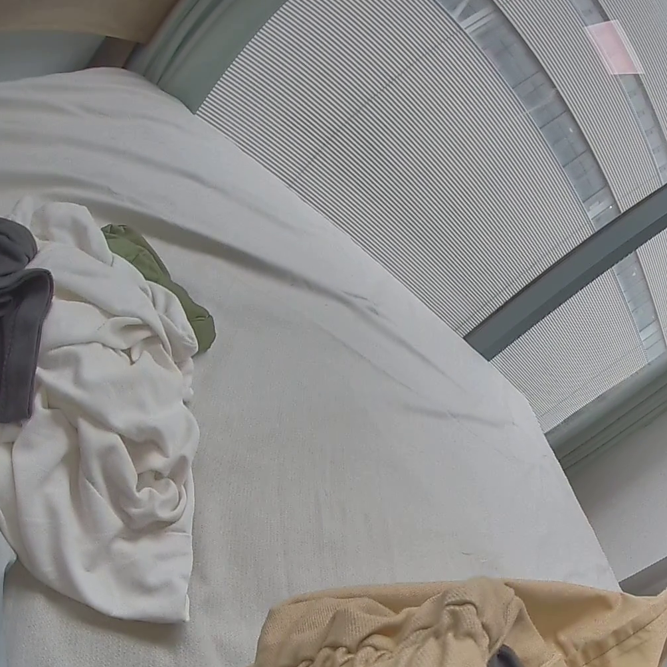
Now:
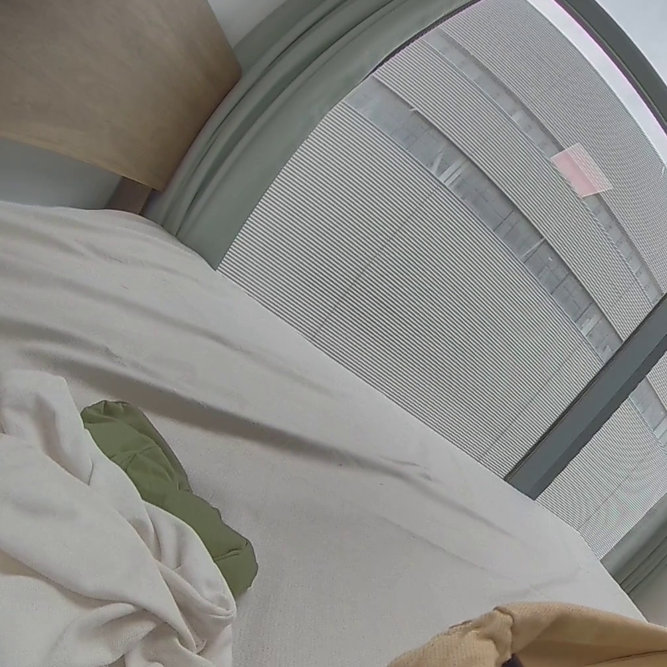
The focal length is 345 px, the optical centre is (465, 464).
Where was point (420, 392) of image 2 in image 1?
[391, 239]
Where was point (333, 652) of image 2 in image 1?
[261, 396]
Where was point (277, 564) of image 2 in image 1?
[230, 337]
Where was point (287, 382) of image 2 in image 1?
[255, 215]
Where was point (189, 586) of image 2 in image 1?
[171, 323]
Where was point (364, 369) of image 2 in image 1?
[337, 211]
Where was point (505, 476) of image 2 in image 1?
[467, 333]
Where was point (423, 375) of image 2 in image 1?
[395, 222]
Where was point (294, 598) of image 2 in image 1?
[239, 360]
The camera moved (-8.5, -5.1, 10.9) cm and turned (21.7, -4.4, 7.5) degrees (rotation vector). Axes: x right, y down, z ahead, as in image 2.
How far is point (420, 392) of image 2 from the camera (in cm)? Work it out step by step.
Match in image 1: (391, 239)
Lens distortion: too large to triangulate
Estimated depth ≈ 119.2 cm
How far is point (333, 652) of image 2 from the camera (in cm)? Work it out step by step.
Match in image 1: (261, 396)
Lens distortion: too large to triangulate
Estimated depth ≈ 21.0 cm
